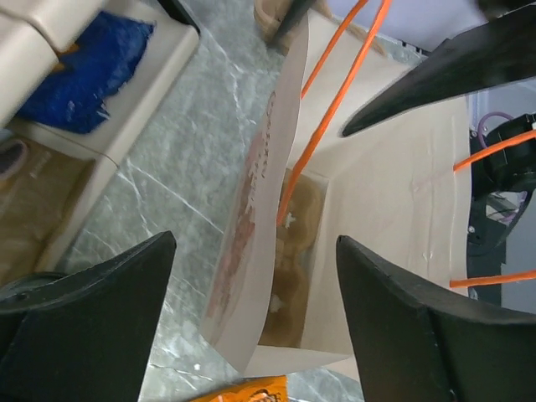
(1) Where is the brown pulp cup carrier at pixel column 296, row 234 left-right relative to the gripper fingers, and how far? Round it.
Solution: Around 4 centimeters to the right.
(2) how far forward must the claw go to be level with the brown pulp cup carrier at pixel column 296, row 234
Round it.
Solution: I'd say 15 centimeters.
